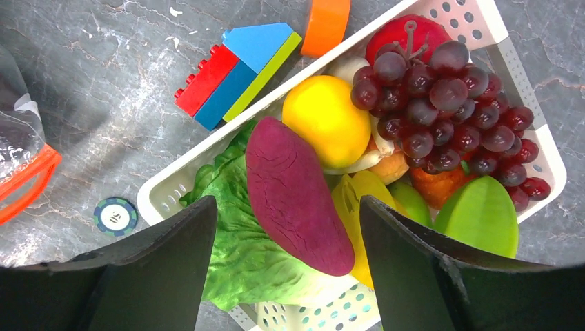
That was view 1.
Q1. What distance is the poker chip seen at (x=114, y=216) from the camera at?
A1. 11.5 inches

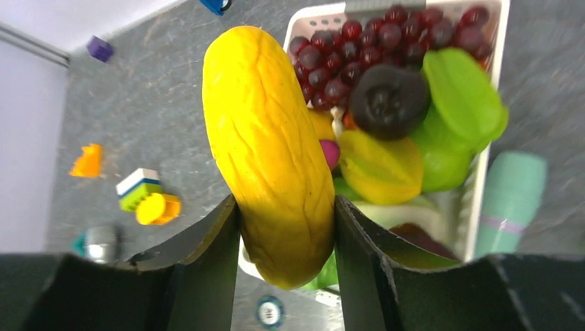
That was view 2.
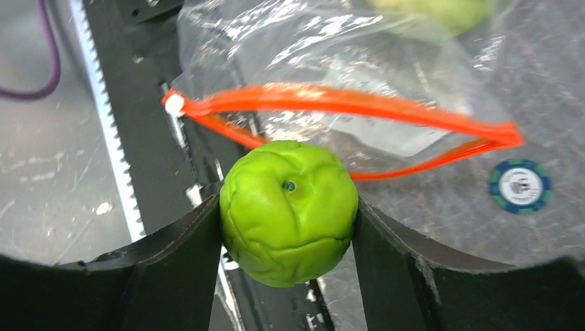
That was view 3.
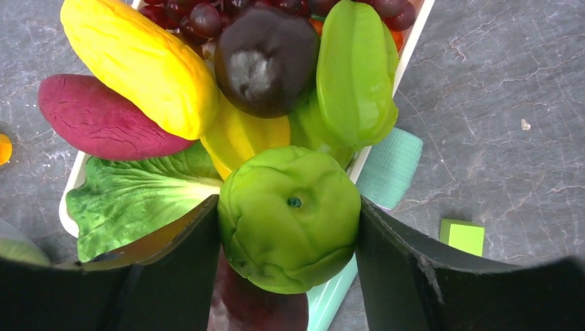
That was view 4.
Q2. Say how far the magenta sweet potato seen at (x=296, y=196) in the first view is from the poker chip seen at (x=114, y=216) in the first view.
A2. 8.4 inches

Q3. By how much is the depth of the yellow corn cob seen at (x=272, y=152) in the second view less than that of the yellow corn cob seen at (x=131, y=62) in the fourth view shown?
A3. 1.7 inches

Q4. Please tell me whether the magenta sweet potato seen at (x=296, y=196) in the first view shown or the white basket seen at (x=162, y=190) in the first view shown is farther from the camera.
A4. the white basket

